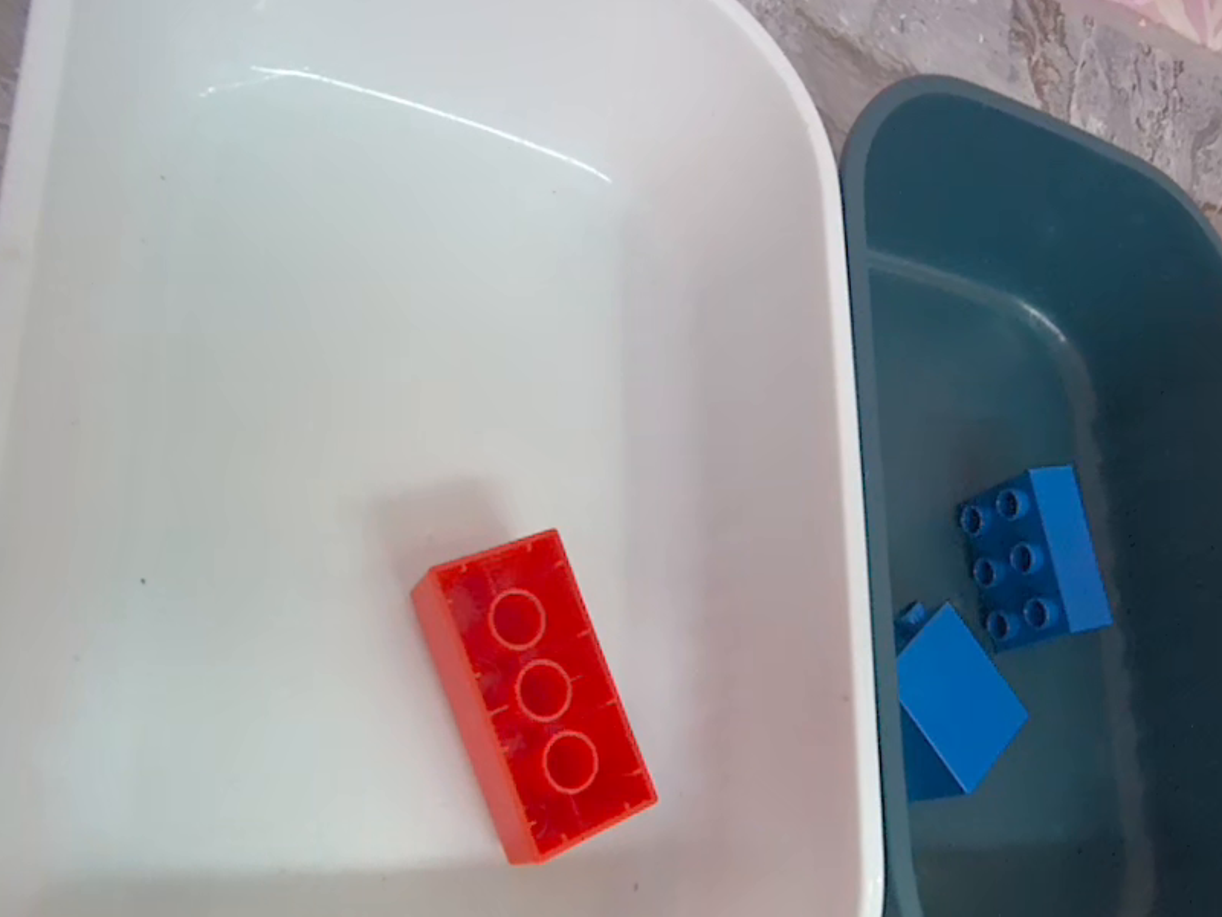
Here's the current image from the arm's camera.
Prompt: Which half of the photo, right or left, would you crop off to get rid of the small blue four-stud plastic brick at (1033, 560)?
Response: right

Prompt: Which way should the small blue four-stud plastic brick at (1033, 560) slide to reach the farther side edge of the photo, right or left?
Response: left

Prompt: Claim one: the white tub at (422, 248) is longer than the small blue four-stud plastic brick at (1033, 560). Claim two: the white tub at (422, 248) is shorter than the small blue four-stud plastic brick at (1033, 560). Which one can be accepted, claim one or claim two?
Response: claim one

